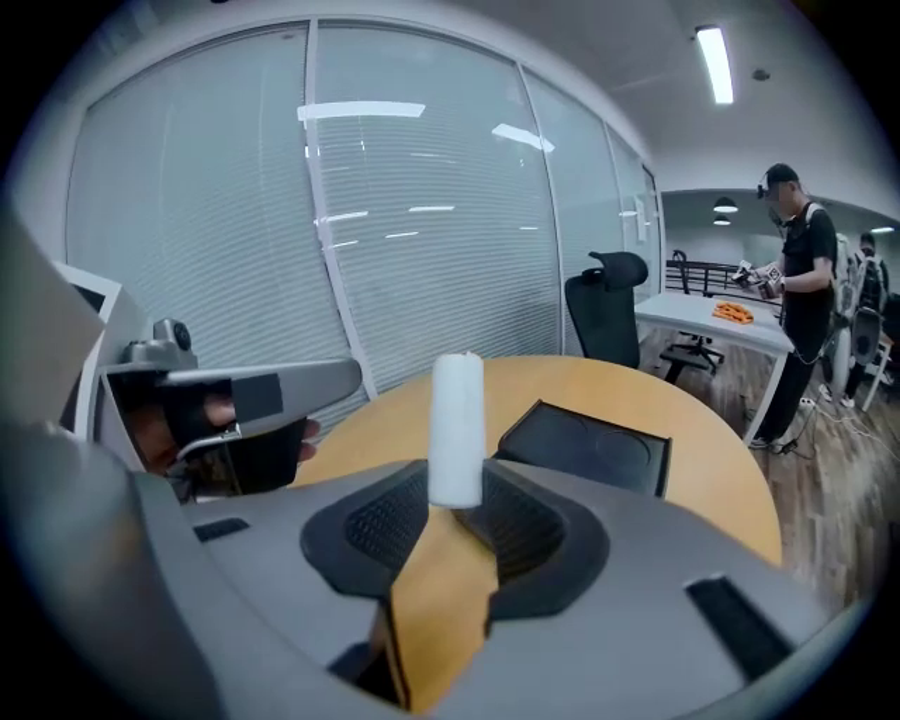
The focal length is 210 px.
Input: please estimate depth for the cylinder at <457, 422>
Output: 11.5 cm
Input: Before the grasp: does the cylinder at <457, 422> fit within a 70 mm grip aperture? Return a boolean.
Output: true
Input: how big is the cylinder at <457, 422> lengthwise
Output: 9.0 cm
